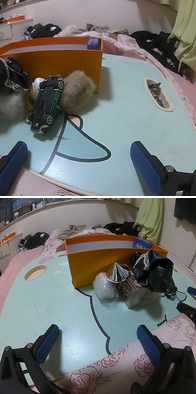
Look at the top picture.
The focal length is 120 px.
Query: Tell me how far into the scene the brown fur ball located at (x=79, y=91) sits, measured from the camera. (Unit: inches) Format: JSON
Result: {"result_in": 5.5}
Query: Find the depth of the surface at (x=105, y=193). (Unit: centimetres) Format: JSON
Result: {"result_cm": 8.0}
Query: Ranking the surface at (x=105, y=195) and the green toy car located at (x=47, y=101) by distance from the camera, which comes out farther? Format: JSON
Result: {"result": "green toy car located at (x=47, y=101)"}
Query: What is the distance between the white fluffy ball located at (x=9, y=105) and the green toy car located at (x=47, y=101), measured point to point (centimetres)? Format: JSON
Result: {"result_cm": 5.0}
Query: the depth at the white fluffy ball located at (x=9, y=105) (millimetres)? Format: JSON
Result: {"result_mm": 118}
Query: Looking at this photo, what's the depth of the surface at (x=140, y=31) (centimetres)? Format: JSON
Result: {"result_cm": 112.8}
